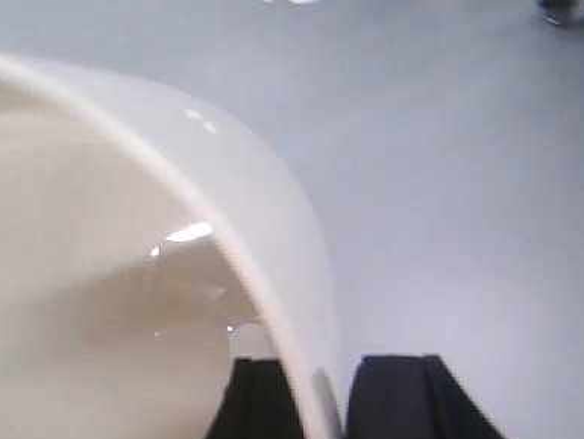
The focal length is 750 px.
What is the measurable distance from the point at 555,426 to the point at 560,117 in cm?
60.6

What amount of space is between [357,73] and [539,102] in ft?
1.218

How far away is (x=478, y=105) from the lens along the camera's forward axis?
1.429 metres

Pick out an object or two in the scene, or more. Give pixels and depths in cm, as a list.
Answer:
- white bin [79,324]: 20.5 cm

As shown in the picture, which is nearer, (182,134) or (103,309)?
(182,134)

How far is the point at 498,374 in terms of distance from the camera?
1.084 meters

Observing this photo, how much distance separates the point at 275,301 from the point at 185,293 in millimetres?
82

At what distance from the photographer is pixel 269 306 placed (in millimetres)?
128

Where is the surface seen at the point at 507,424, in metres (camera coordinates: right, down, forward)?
(0.299, 0.285, 1.036)

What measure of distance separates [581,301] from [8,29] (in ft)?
4.621

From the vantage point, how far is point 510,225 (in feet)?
4.071

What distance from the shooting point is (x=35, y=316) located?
0.202 m

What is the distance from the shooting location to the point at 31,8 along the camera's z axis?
1810 mm

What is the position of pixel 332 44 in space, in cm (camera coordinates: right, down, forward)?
(8.9, -37.8, 161.2)

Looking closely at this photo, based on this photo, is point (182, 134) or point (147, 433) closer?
point (182, 134)

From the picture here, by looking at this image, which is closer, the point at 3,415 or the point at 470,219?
the point at 3,415

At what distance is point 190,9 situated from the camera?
1.771 metres

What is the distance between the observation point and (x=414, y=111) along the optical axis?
1444mm
